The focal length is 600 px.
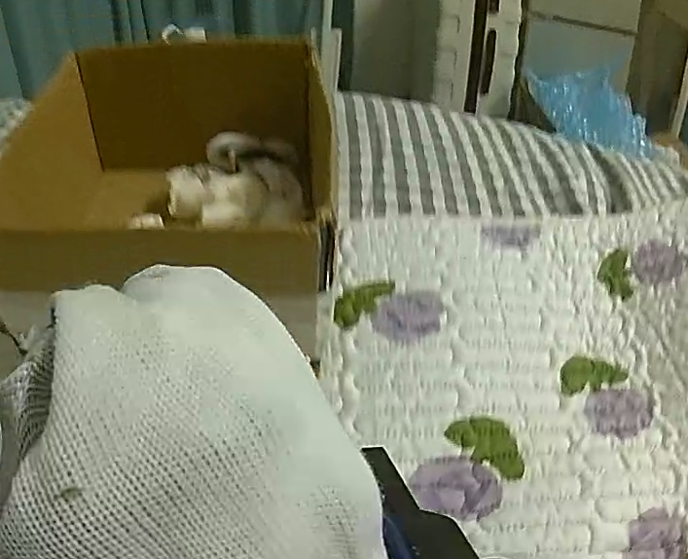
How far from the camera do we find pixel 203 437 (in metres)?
0.080

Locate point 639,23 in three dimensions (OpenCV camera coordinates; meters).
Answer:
(1.043, -0.835, 1.722)

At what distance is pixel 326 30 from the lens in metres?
1.995

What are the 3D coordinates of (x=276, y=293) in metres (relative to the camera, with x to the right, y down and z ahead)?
(-0.031, 0.007, 0.277)

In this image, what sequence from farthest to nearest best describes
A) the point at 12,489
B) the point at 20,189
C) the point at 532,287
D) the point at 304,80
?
the point at 304,80 > the point at 532,287 > the point at 20,189 > the point at 12,489

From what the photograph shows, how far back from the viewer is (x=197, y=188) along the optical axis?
39.5 centimetres

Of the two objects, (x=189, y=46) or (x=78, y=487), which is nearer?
(x=78, y=487)

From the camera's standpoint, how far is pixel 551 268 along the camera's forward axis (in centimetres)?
39.7

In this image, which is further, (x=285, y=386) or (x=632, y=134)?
(x=632, y=134)

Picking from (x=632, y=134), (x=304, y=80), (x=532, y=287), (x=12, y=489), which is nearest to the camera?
(x=12, y=489)

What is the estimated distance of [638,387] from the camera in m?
0.332

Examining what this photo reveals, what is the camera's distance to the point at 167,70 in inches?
15.88

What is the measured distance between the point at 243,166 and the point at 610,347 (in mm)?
278

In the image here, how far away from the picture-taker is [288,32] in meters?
2.140

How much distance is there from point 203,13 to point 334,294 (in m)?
2.024

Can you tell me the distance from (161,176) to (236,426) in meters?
0.405

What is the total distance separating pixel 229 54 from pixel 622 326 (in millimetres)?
325

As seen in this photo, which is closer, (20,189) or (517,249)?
(20,189)

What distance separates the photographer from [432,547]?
0.288 feet

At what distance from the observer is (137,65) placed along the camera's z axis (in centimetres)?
39.9

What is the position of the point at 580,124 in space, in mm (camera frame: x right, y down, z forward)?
(639, -399, 1466)

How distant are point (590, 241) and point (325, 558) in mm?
388
